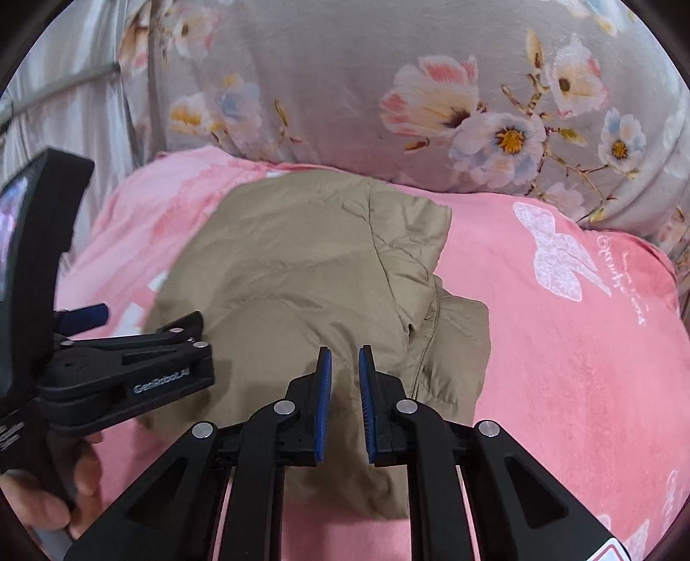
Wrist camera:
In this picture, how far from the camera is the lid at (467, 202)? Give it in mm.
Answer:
not visible
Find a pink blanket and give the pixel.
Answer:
(560, 367)
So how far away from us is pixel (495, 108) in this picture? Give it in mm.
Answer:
348 mm
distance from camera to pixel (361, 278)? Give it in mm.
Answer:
180 mm
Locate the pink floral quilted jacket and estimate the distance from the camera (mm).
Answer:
not visible
